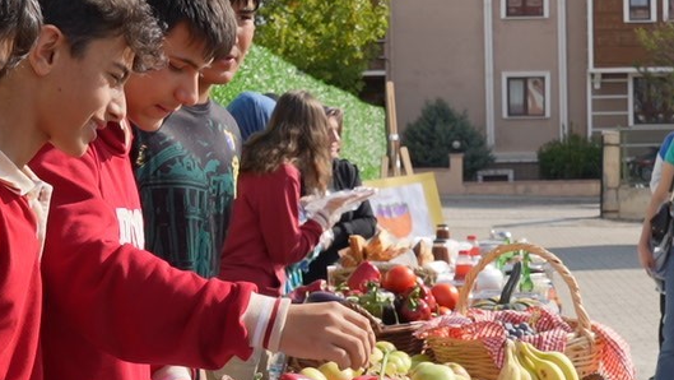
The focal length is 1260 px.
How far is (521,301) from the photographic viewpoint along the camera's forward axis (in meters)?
5.48

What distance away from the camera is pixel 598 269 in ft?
61.5

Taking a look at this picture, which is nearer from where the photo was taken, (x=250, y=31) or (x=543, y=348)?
(x=543, y=348)

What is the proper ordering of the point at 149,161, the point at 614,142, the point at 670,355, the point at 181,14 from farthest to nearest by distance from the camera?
the point at 614,142 → the point at 670,355 → the point at 149,161 → the point at 181,14

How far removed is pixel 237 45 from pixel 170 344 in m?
1.94

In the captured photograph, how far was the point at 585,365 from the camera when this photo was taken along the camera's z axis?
13.3 feet

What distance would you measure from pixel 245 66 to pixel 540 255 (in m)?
9.65

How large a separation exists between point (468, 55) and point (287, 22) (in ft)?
47.5

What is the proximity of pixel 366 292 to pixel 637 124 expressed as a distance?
38.8 metres

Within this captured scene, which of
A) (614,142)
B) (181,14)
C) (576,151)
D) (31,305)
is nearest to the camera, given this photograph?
(31,305)

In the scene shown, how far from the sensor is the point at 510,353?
11.7 ft

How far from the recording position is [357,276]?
589 cm

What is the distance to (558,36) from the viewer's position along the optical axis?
42458mm

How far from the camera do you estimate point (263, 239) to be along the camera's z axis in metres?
6.42

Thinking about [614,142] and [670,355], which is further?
[614,142]

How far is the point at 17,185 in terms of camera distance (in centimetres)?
247

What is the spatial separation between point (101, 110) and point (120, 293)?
40 cm

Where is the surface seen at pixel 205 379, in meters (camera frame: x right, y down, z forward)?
(-0.63, 0.92, 6.15)

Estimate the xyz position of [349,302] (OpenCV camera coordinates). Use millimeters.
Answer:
(51, 438, 4904)

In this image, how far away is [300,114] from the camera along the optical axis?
694cm

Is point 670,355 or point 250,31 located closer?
point 250,31

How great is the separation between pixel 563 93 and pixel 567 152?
3390mm

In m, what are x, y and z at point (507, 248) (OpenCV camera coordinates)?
(0.59, 0.20, 4.29)
